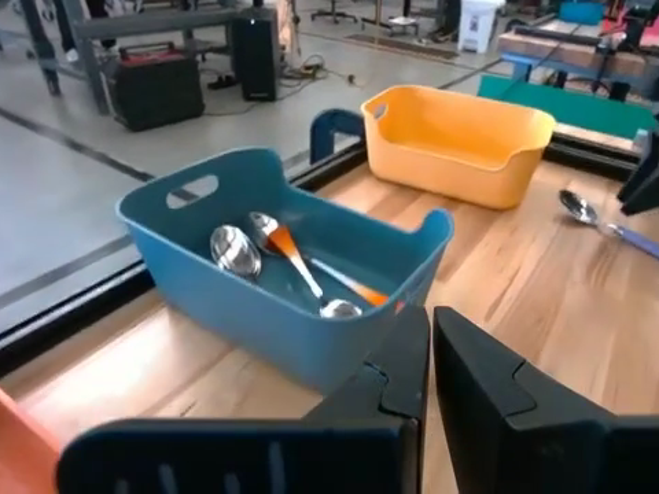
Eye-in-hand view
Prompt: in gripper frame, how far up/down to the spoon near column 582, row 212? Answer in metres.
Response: down 0.070 meters

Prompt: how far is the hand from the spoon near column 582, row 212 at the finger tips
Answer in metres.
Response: 0.431 meters

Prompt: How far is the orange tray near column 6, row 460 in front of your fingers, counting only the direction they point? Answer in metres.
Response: 0.070 meters

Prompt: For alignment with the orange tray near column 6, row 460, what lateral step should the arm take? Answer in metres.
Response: left 0.198 meters

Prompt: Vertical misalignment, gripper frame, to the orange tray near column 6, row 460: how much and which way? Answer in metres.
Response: down 0.114 meters

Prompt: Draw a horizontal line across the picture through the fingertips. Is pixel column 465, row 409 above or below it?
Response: below

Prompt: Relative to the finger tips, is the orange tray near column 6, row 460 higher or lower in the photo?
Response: lower

